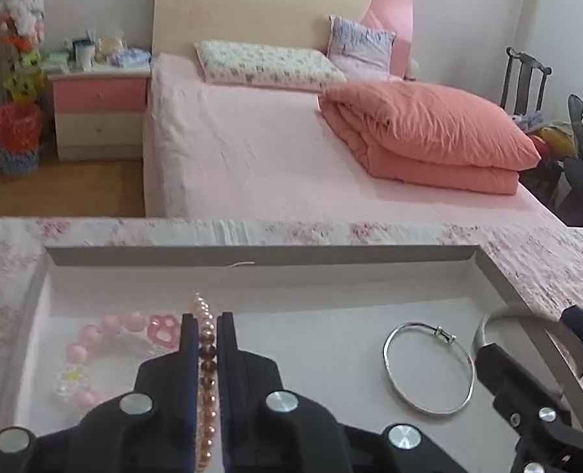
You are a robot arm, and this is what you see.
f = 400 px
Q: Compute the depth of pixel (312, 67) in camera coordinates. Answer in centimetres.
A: 169.5
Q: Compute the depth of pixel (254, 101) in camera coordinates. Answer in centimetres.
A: 143.3
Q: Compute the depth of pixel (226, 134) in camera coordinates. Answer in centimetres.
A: 115.8
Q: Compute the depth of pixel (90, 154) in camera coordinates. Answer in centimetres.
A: 165.0
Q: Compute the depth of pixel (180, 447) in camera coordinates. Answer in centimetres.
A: 6.7
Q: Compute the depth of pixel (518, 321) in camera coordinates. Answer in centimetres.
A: 26.1
